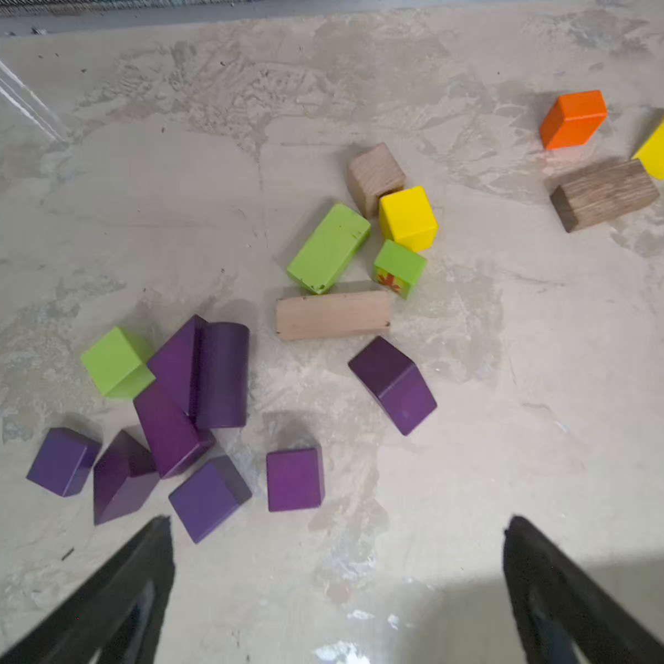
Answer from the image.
Question: If the gripper were to line up with the purple cube, would it shift left or right?
Answer: left

Question: Along the gripper's forward direction, how far do the fingertips have left to the purple cube? [centimetres]
Answer: 8.4

